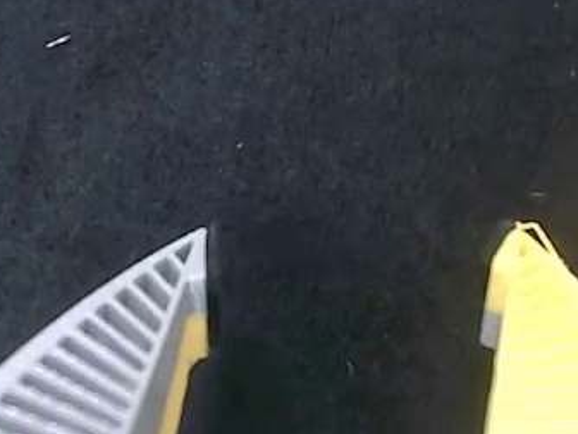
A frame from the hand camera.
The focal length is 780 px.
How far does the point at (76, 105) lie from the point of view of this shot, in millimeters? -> approximately 145 millimeters
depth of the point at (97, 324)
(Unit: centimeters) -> approximately 10.9 centimeters
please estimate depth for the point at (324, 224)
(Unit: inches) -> approximately 6.0 inches
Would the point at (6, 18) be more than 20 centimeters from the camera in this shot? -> no
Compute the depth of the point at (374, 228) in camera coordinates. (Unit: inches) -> approximately 6.1 inches
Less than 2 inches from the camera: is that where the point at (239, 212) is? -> no
